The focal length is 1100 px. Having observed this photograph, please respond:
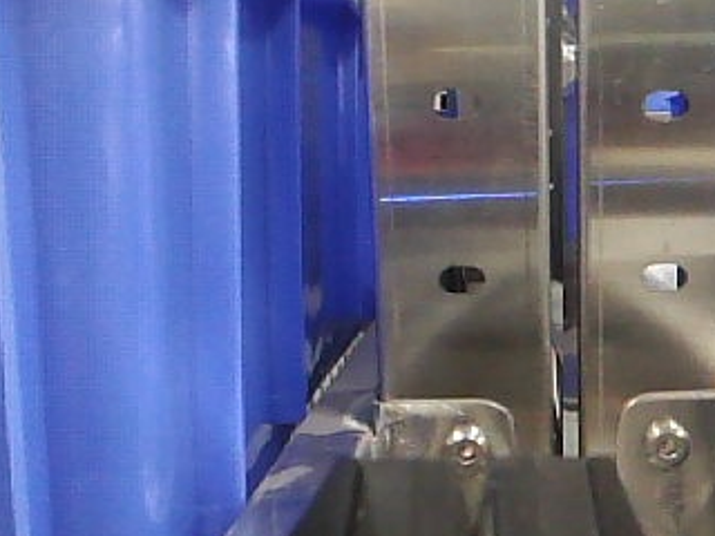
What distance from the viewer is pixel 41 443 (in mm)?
234

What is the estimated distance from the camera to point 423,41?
286mm

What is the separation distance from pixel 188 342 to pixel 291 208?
2.35 inches

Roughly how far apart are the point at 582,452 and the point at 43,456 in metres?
0.15

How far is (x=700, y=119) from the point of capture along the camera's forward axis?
0.971 feet

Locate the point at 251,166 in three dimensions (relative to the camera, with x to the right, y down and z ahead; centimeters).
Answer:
(-2.7, -2.6, 28.7)

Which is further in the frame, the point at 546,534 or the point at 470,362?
the point at 470,362

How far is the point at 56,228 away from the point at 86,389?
1.30 inches

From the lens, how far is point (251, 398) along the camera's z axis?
0.936 feet

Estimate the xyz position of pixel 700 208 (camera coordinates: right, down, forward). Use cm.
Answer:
(9.5, -1.6, 30.0)

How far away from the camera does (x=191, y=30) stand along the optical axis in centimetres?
23.5

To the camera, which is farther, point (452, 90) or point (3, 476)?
point (452, 90)

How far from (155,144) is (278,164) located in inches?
2.70

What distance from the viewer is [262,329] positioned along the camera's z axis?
0.30 metres

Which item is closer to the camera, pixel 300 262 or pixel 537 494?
pixel 537 494

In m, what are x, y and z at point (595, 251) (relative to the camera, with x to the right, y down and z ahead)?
(0.066, -0.005, 0.302)

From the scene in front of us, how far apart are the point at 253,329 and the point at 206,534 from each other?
59mm

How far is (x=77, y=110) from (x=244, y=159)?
2.39 inches

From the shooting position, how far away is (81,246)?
0.23 m

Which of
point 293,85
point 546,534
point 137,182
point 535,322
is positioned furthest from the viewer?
point 535,322

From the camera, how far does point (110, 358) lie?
22.9cm

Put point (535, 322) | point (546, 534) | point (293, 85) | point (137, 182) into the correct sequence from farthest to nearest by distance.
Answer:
point (535, 322), point (293, 85), point (137, 182), point (546, 534)

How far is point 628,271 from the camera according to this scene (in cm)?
30.5
